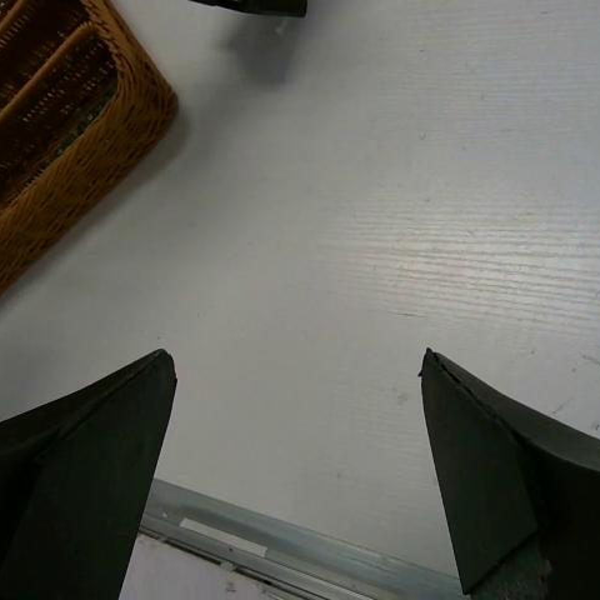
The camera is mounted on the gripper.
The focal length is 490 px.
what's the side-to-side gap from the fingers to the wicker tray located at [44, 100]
Left 25 cm.
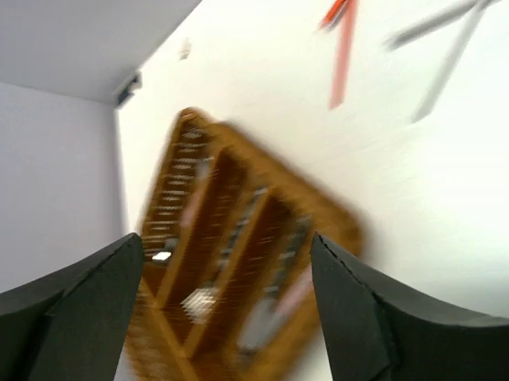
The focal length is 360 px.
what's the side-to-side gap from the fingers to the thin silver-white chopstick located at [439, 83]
Right 17 cm.
